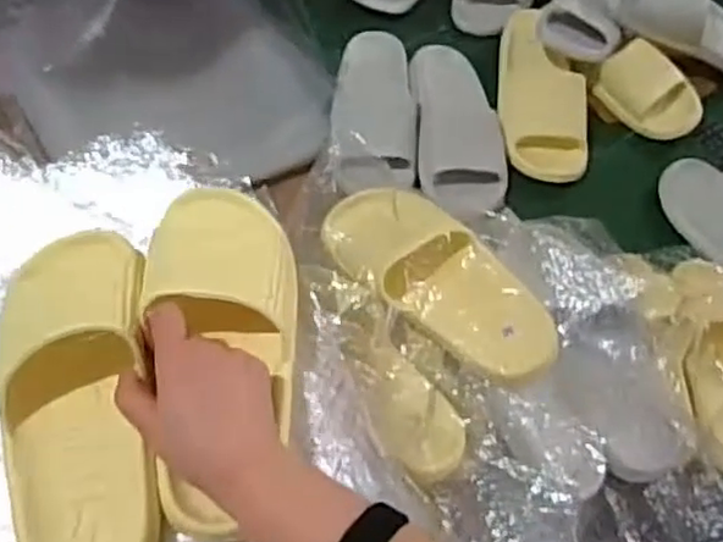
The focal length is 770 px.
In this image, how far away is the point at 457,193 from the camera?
3.161ft

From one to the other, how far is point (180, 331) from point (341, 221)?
274mm

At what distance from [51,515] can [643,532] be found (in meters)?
0.55

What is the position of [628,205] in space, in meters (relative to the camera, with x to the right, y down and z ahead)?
(0.352, -0.086, 1.026)

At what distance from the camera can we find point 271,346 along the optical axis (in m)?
0.55

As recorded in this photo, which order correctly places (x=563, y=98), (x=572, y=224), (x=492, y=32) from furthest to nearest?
1. (x=492, y=32)
2. (x=563, y=98)
3. (x=572, y=224)

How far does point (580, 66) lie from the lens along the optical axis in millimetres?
1078

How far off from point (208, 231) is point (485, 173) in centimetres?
48.8

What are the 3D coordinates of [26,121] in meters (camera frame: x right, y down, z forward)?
(-0.446, -0.199, 1.024)

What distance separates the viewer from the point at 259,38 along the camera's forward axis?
113.5 centimetres

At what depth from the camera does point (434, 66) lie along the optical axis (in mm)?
1063

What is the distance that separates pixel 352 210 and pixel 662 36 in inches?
23.77

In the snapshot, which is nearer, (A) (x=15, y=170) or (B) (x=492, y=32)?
(A) (x=15, y=170)

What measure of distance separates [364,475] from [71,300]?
24.8cm

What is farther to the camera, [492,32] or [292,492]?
[492,32]

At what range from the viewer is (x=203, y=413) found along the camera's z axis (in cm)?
48.4

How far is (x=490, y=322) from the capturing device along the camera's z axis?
0.67 metres

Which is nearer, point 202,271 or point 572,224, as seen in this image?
point 202,271

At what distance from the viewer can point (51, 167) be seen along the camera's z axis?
651mm

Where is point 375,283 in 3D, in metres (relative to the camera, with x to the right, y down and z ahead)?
(0.012, 0.011, 0.674)

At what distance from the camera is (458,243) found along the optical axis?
0.70 meters

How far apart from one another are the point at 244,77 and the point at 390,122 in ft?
0.80

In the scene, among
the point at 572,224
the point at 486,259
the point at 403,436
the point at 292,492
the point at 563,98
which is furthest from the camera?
the point at 563,98
